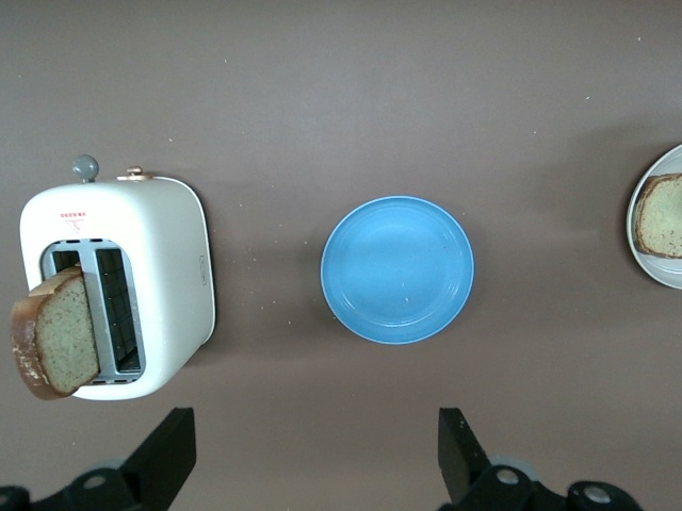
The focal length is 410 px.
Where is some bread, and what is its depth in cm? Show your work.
Position in the image: (53, 335)
Edges: (42, 282), (63, 396)
Apparent size = √((63 − 42)² + (396 − 282)²) = 116 px
Real size ≈ 10.4 cm
Distance from the camera = focal length × real size ÷ apparent size = 410 × 10.4 ÷ 116 = 36.8 cm
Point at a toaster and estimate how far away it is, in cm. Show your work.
Position in the image: (133, 231)
Edges: (104, 181), (140, 396)
Apparent size = √((140 − 104)² + (396 − 181)²) = 218 px
Real size ≈ 22.0 cm
Distance from the camera = focal length × real size ÷ apparent size = 410 × 22.0 ÷ 218 = 41.4 cm
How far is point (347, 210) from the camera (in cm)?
54.4
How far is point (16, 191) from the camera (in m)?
0.537
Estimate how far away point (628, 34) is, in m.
0.499
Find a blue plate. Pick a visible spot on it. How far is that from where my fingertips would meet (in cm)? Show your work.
Where the fingertips would meet: pixel (318, 415), depth ≈ 16.4 cm
Blue plate: pixel (396, 274), depth ≈ 55.4 cm
Ahead = object depth − fingertip depth = 55.4 − 16.4 = 39.0 cm
Right of the fingertips ≈ 8.0 cm
Down from the fingertips ≈ -4.3 cm
Distance = √(ahead² + right² + down²) = √(39.0² + 8.0² + (-4.3)²) = 40.0 cm
